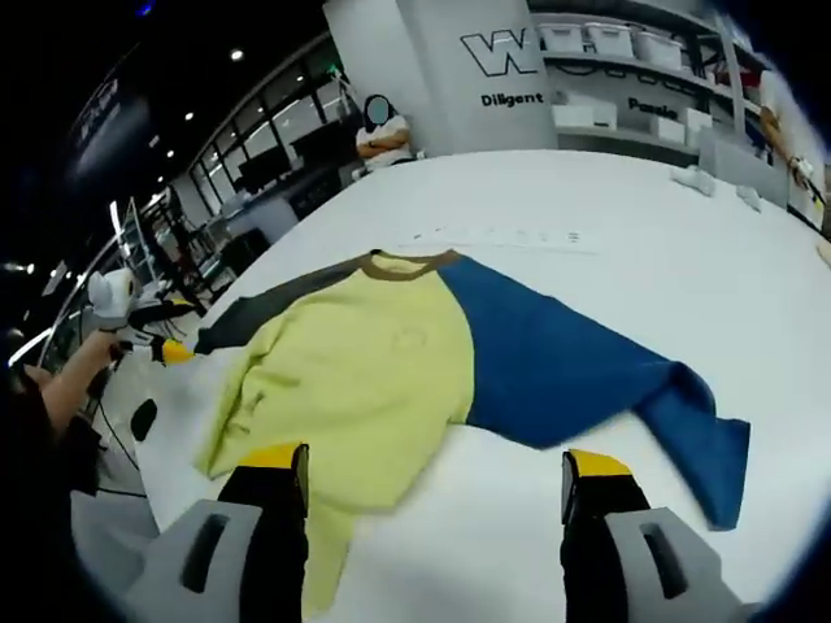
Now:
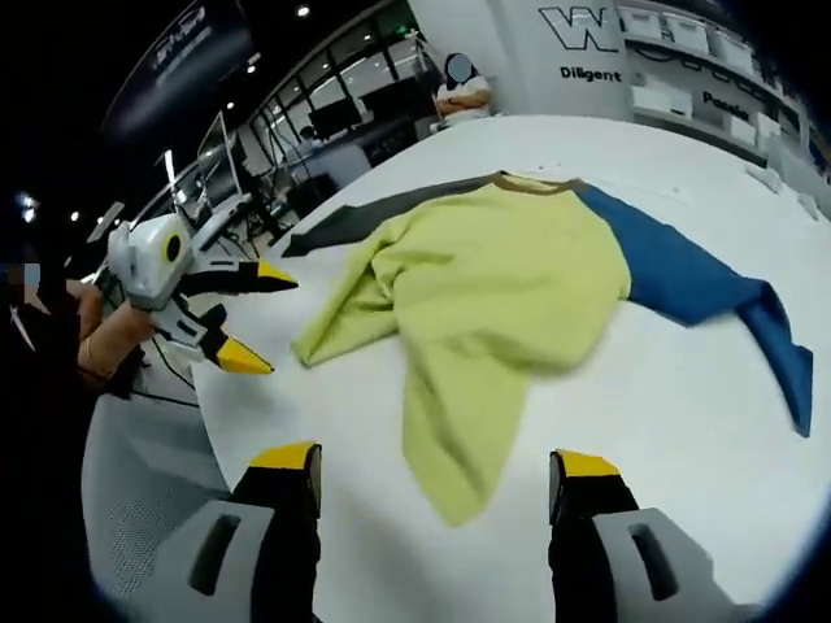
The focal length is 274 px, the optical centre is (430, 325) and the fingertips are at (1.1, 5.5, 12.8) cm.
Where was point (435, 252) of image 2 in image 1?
[288, 375]
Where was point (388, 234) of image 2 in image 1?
[260, 344]
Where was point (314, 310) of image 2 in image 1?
[206, 428]
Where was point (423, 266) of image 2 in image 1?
[280, 391]
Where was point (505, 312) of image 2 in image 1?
[337, 448]
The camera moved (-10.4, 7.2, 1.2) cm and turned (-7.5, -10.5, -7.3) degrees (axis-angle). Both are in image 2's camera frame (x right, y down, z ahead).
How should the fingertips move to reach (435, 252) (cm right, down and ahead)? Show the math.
Same point in image 1: (288, 375)
Lens distortion: too large to triangulate
Depth by eye: about 26.7 cm
Right of the camera: about 0.5 cm
Down from the camera: about -7.3 cm
Offset = (right, down, depth) - fingertips = (0.5, -7.3, 26.7) - (1.1, 5.5, 12.8) = (-0.6, -12.8, 13.9) cm
If I closed now, would that point be between the fingertips? no
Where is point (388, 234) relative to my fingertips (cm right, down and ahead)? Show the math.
Same point in image 1: (260, 344)
Lens distortion: too large to triangulate
Depth by eye: about 32.8 cm
Right of the camera: about -5.2 cm
Down from the camera: about -11.4 cm
Offset = (right, down, depth) - fingertips = (-5.2, -11.4, 32.8) - (1.1, 5.5, 12.8) = (-6.3, -16.9, 20.0) cm
If I closed now, would that point be between the fingertips? no
